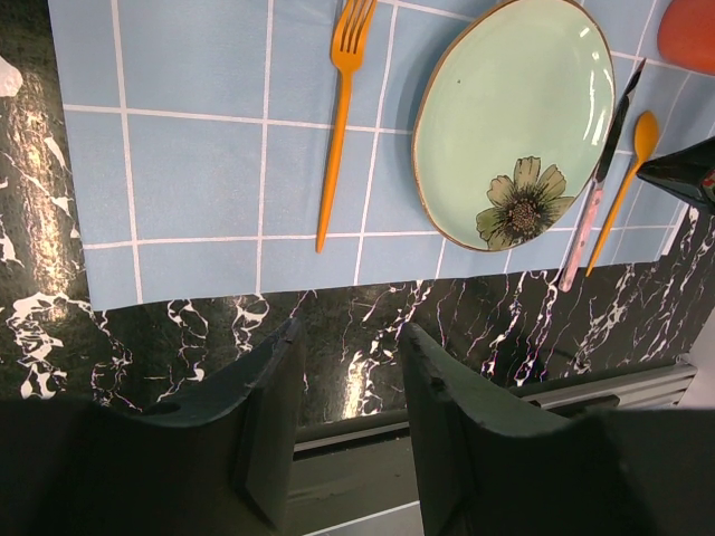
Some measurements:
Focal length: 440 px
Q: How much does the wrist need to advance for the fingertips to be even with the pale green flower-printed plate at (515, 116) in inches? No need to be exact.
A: 10
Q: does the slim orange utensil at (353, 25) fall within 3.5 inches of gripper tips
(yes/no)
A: no
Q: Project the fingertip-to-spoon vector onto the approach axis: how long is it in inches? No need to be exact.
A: 12
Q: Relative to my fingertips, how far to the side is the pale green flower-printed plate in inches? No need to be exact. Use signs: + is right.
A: 5
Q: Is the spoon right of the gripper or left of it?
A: right
